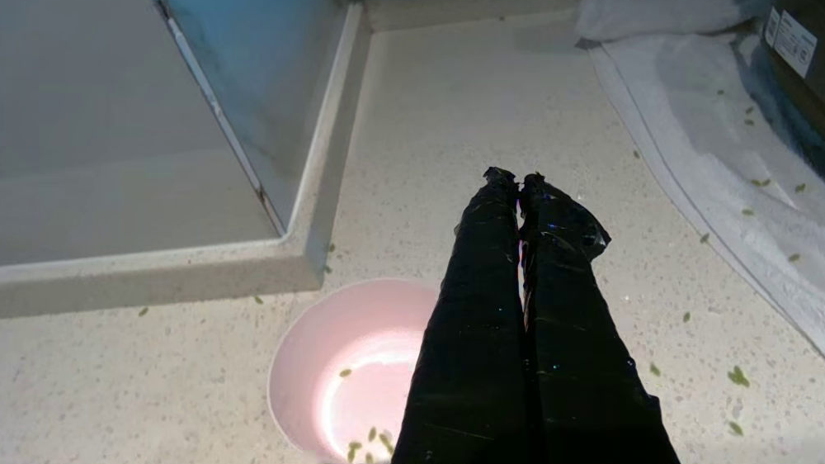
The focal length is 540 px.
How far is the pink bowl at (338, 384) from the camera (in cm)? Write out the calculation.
Physical span ≈ 11.0 cm
Edge pixels: (318, 459), (368, 281)
Apparent span = √((368 − 318)² + (459 − 281)²) = 185 px
Distance = focal length × physical span / apparent span = 540 × 11.0 / 185 = 32.1 cm
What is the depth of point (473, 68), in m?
0.591
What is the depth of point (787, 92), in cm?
41.5
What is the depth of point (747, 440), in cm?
29.4
